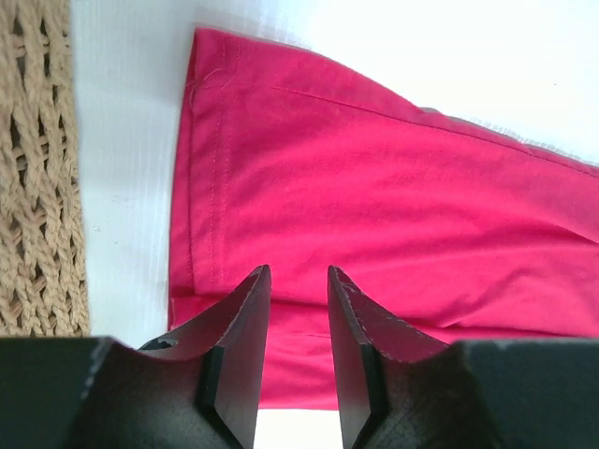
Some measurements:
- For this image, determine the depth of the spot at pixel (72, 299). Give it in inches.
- approx. 8.9 in
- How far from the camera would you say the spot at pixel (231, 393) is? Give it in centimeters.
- approx. 7.2 cm
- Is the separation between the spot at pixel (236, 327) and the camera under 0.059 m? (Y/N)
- N
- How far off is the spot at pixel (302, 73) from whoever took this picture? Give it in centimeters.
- approx. 19.0 cm
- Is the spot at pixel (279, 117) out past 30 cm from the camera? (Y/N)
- N
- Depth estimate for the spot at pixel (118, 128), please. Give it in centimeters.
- approx. 19.7 cm
